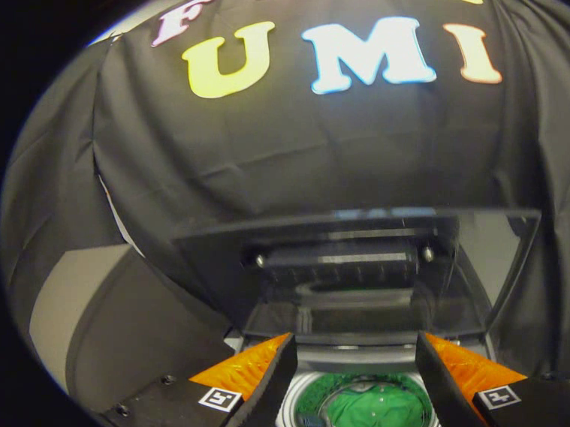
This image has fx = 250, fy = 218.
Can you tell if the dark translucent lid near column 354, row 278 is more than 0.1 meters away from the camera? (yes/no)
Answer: Yes
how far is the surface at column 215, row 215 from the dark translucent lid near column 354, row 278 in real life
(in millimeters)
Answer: 730 millimeters
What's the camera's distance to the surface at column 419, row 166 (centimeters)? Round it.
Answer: 63 centimeters
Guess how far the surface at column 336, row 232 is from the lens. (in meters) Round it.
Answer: 0.20 meters
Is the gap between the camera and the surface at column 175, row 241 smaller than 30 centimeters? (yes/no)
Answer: Yes
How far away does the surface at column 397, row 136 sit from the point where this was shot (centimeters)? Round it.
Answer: 62 centimeters
